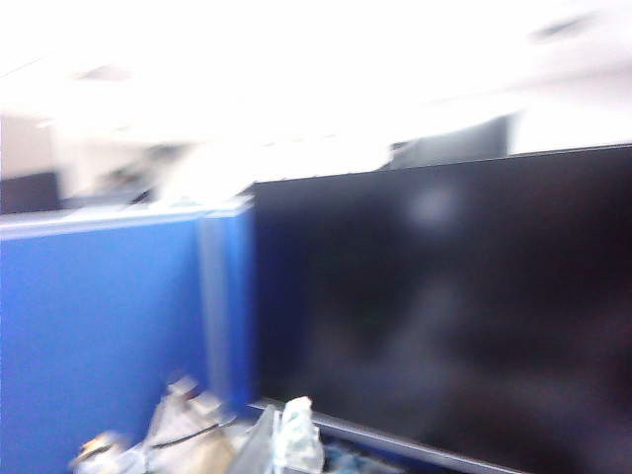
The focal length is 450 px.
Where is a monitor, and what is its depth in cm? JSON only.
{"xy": [444, 307], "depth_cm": 51.5}
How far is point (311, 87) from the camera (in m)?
3.55
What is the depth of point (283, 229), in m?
0.63
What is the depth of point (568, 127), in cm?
321.7
